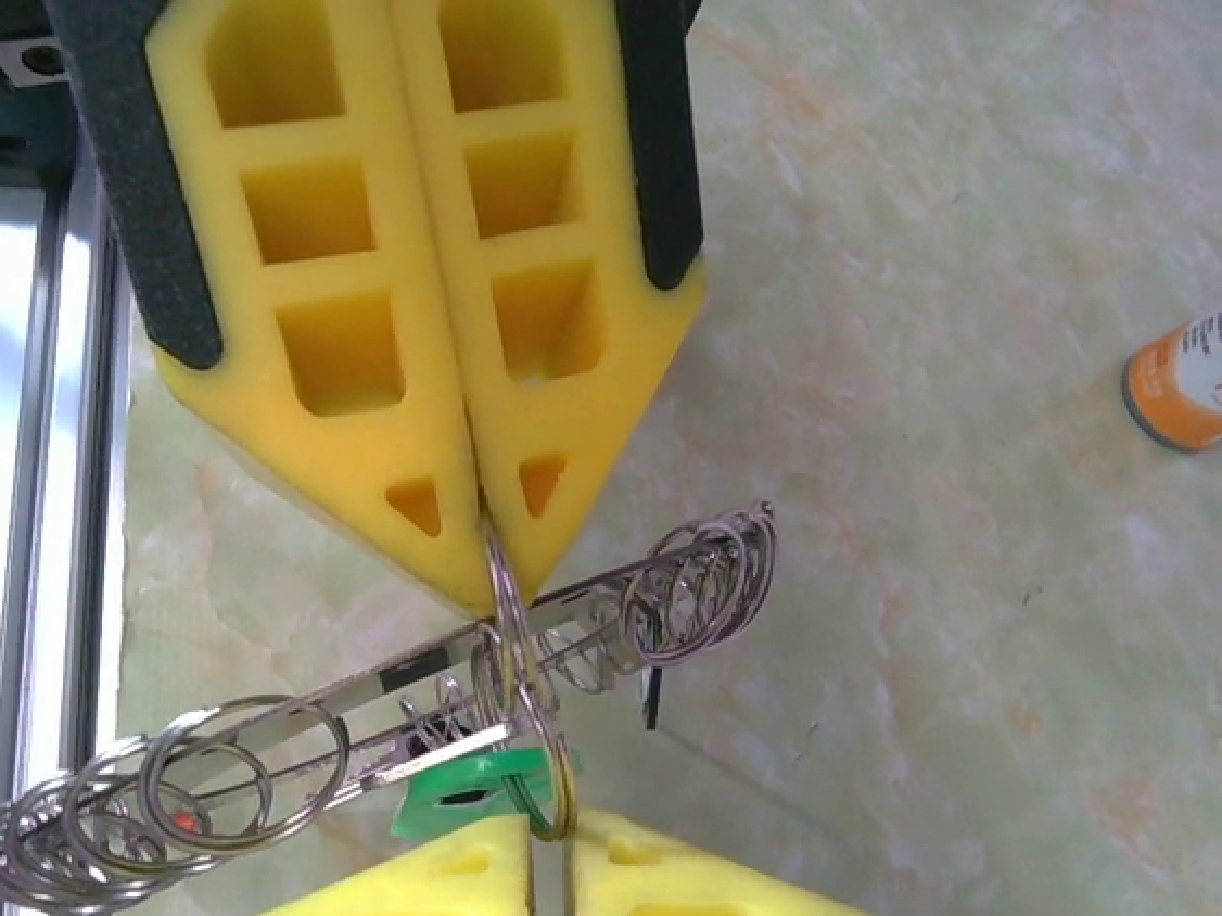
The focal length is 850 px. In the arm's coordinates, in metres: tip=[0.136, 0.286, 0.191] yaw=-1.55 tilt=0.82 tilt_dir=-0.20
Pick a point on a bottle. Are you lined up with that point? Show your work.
Bottle: at (1170, 380)
Where the gripper would land if it went straight down: (420, 851)
Gap right in the image ~ 0.307 m
Gap up in the image ~ 0.175 m
Image right, in the arm's axes = (cos(yaw), sin(yaw)) = (cos(-1.55), sin(-1.55)) = (0.021, -1.000)
Image up, in the arm's axes = (-sin(yaw), cos(yaw)) = (1.000, 0.021)
Move = gap right * image right + gap up * image up = 0.307 * (0.021, -1.000) + 0.175 * (1.000, 0.021) = (0.181, -0.303) m
New position = tip + move = (0.136, 0.286) + (0.181, -0.303) = (0.317, -0.017) m
Length of the move = sqrt(0.181**2 + (-0.303)**2) = 0.353 m
Lined up (within 0.02 m)? 0.353 >= 0.02, so no
